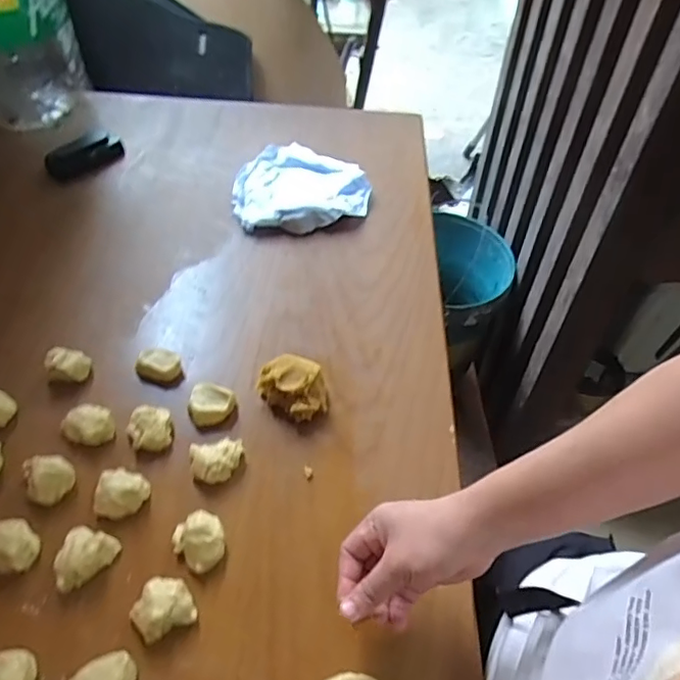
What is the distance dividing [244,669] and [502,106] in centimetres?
131.4

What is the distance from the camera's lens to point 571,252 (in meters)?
1.015

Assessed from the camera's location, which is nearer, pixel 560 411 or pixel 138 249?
pixel 138 249

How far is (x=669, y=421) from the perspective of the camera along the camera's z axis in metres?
0.367

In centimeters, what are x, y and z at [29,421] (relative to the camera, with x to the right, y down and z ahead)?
(-31.4, 8.2, 58.2)

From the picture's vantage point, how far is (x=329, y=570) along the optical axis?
515 millimetres

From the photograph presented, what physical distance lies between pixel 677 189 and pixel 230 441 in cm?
76.0

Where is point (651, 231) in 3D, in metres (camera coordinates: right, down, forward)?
(0.512, -0.179, 0.945)

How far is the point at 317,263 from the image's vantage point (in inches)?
29.08

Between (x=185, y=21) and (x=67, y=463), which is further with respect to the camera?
(x=185, y=21)

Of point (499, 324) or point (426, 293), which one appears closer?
point (426, 293)

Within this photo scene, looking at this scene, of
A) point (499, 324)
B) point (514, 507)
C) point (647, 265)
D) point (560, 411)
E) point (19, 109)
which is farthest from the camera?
point (560, 411)

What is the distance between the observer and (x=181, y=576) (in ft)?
1.662

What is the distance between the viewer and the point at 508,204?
4.211 ft

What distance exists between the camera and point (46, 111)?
2.936 feet

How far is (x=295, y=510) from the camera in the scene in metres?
0.546

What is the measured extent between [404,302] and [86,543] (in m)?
0.430

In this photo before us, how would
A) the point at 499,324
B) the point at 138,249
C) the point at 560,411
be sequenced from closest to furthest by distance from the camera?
the point at 138,249 < the point at 499,324 < the point at 560,411

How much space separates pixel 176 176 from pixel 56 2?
26.7 centimetres

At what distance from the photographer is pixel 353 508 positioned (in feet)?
1.800

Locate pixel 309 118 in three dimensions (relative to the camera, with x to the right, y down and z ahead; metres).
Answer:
(-0.048, -0.349, 0.909)

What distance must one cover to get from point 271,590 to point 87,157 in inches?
25.75

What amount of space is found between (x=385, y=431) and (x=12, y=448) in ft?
1.216
